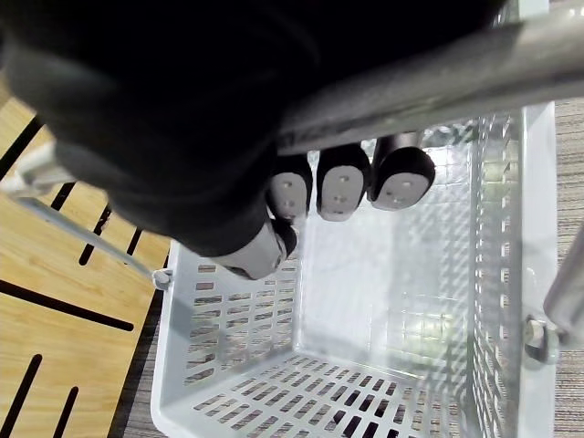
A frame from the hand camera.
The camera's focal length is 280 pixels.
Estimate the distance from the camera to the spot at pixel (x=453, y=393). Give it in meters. 0.280
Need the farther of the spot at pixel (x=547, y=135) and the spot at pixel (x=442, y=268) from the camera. spot at pixel (x=442, y=268)
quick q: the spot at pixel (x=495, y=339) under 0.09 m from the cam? Nope.
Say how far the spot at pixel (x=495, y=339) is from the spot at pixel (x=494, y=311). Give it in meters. 0.022
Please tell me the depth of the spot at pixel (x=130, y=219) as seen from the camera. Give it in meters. 0.068
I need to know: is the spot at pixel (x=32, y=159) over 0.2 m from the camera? Nope.
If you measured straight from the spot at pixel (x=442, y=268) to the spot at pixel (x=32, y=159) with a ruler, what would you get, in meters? 0.356
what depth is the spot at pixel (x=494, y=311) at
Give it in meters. 0.215
